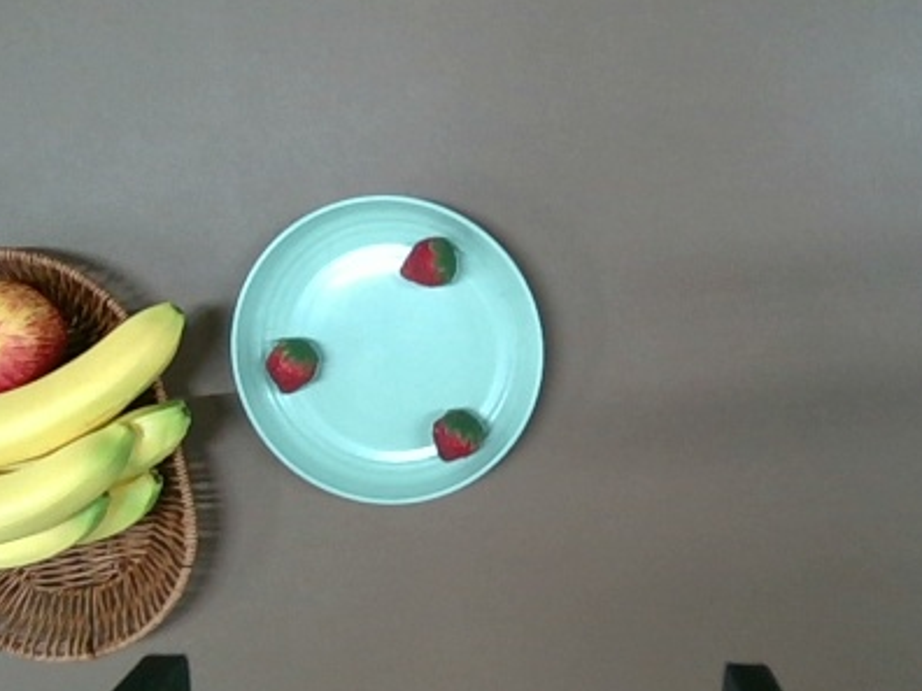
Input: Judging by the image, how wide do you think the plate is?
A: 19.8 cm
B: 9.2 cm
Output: A: 19.8 cm
